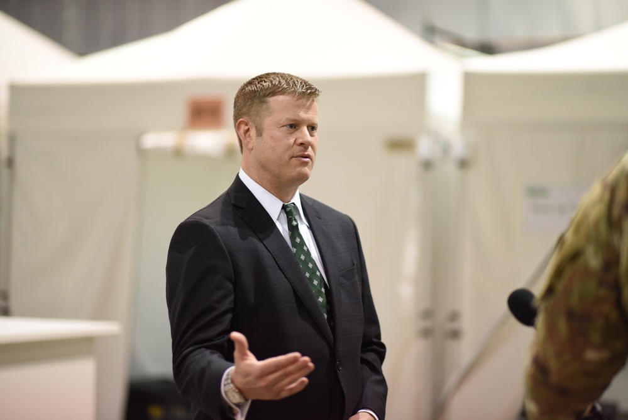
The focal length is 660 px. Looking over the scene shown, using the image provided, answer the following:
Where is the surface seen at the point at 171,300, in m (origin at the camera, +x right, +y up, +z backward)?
(-0.34, -0.22, -1.58)

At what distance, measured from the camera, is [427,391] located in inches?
155

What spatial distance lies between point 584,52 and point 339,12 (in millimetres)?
1658

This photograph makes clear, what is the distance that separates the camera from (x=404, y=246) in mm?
4016

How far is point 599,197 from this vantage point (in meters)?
0.85

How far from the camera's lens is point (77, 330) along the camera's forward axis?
10.7 feet

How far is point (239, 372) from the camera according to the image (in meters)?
1.33

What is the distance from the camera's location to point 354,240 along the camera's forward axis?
1.91 meters

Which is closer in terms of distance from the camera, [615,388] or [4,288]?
[615,388]

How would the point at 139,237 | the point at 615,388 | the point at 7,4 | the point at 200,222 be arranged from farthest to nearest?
the point at 7,4, the point at 139,237, the point at 615,388, the point at 200,222

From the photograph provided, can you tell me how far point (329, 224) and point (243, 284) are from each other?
1.28ft

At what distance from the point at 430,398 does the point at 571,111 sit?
1898mm

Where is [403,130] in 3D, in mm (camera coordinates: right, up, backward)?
(543, 478, -3977)

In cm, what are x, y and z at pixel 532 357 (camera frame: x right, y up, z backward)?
(29, -20, -89)

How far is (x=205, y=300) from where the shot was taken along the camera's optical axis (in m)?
1.52

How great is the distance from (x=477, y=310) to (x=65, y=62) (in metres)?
4.48

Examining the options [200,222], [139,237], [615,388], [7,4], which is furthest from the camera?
[7,4]

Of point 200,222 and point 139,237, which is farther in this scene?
point 139,237

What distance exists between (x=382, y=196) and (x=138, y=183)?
1652 millimetres

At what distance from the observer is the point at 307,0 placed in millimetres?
4672

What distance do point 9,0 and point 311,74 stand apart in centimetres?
633

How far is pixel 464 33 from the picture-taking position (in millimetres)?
7316

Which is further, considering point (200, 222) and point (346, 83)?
point (346, 83)
